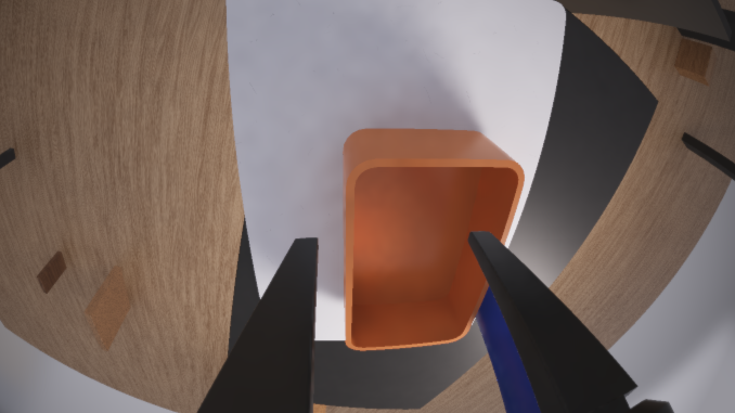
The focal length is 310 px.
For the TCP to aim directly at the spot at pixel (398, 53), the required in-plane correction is 2 inches to the right and 2 inches up.
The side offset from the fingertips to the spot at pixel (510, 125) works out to 7 inches to the right.
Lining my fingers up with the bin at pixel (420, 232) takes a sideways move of 4 inches to the right.
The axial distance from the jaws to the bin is 9 inches.
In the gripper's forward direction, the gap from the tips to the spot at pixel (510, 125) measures 9 inches.
